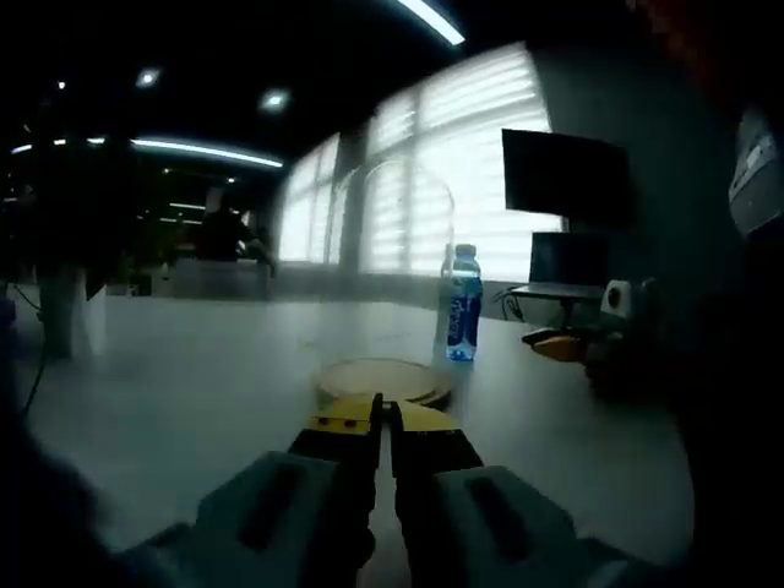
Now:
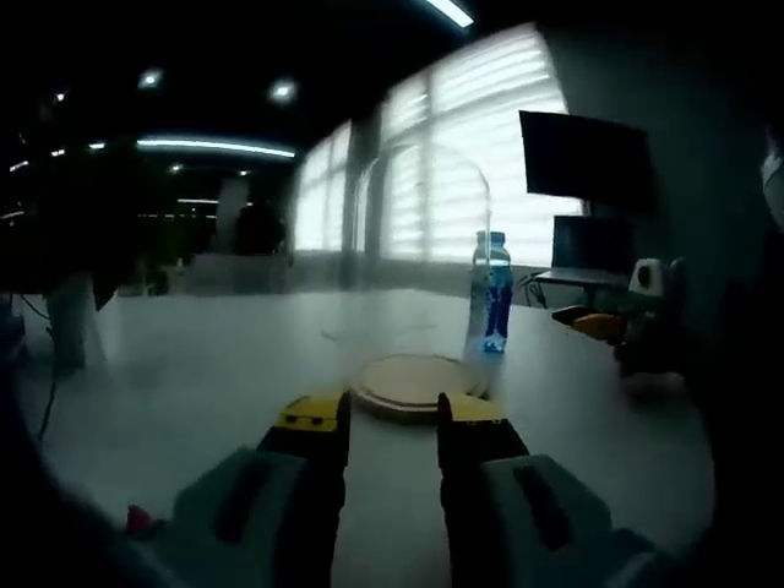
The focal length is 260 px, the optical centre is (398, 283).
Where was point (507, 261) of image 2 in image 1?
[477, 273]
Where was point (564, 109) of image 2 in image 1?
[547, 128]
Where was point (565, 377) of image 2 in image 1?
[531, 384]
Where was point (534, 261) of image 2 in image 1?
[512, 276]
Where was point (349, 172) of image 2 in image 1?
[335, 184]
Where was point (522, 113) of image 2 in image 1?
[505, 131]
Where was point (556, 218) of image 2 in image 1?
[535, 235]
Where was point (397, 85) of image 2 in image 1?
[386, 100]
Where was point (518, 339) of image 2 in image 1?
[487, 350]
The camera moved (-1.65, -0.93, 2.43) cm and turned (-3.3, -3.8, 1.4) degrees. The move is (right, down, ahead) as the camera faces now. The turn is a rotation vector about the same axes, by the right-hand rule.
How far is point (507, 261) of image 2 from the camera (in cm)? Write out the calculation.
Same point in image 1: (477, 273)
Lens distortion: too large to triangulate
Estimated depth: about 41.6 cm
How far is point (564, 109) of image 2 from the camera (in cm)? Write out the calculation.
Same point in image 1: (547, 128)
Lens distortion: too large to triangulate
Estimated depth: about 102.4 cm
